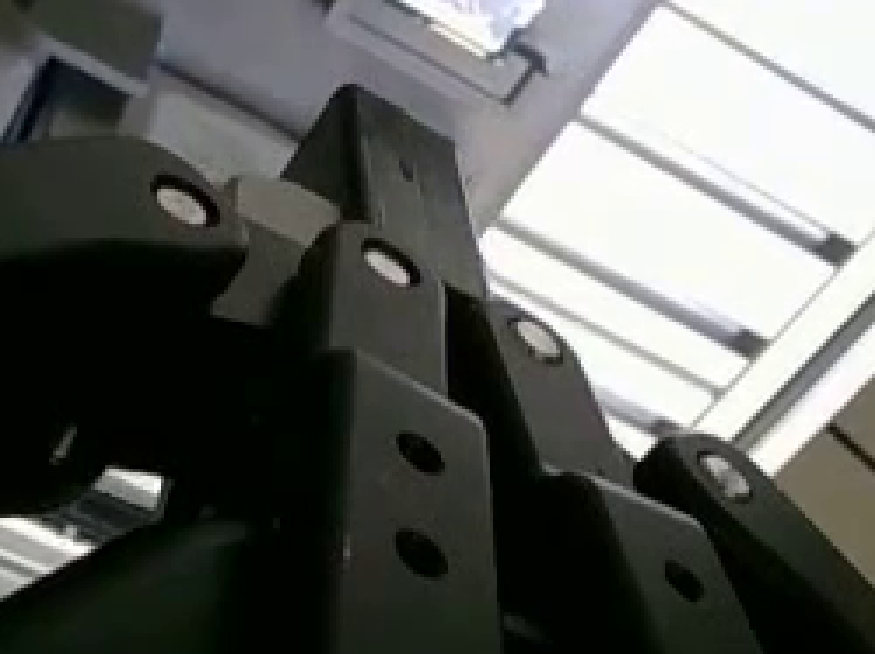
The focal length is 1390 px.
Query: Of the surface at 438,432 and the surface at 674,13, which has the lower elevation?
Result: the surface at 674,13
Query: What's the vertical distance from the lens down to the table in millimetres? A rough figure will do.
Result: ~335 mm
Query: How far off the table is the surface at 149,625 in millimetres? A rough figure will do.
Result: ~282 mm
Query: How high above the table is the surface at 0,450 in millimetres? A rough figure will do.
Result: ~256 mm
